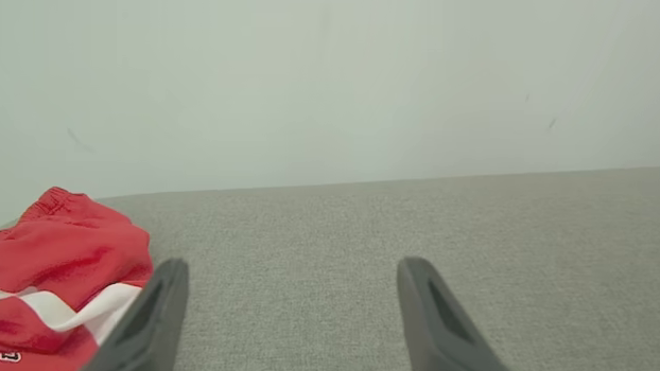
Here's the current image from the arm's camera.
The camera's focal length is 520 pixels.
> Is it the surface at (290,243) or the surface at (384,146) that's closer to the camera?
The surface at (290,243).
> Is it the surface at (659,219) or the surface at (67,311) that's closer to the camera?
The surface at (67,311).
> depth of the surface at (263,48)
[cm] Roughly is fine.
About 60 centimetres.
> Need depth of the surface at (221,152) from the camera. [cm] Roughly is fine.
About 64 centimetres.
> Estimate how far from the lens the surface at (576,140) is. [cm] Roughly is fine.
About 66 centimetres.
> What's the 3D distance the surface at (659,219) to the surface at (221,152)? [cm] Roughly is fine.
About 45 centimetres.
